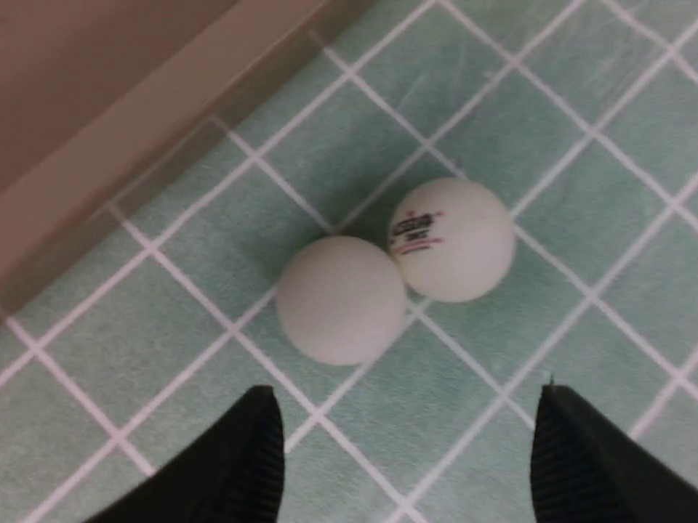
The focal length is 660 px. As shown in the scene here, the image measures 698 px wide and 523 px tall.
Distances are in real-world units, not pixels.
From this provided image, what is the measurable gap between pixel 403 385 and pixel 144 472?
0.084 metres

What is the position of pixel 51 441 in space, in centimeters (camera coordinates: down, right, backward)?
(5.5, -9.1, -20.8)

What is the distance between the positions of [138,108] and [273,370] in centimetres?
10.2

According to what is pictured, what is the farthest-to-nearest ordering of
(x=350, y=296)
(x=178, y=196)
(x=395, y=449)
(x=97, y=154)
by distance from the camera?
(x=178, y=196)
(x=395, y=449)
(x=350, y=296)
(x=97, y=154)

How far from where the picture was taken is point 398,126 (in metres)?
0.237

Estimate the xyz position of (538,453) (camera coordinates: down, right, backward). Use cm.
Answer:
(3.4, 3.3, -11.3)

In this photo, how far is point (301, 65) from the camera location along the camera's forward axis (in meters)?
0.239

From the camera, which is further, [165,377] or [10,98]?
[10,98]

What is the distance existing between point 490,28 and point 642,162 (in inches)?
3.00

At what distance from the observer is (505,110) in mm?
240

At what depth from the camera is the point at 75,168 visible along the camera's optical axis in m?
0.136

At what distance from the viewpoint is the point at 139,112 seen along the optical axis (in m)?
0.140

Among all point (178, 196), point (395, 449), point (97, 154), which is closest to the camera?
point (97, 154)

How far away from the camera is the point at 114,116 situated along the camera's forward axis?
5.52 inches

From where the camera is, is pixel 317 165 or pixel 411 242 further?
pixel 317 165

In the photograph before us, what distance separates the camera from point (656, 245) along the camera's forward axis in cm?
22.7

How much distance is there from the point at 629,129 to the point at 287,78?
12.7 cm

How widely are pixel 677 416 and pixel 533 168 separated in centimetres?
9.8

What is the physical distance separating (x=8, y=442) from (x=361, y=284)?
119 mm

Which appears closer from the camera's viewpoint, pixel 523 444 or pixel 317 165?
pixel 523 444

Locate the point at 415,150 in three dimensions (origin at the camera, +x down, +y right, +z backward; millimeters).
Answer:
(-40, 24, -235)

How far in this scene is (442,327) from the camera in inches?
8.61

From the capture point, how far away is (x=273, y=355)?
21.6cm
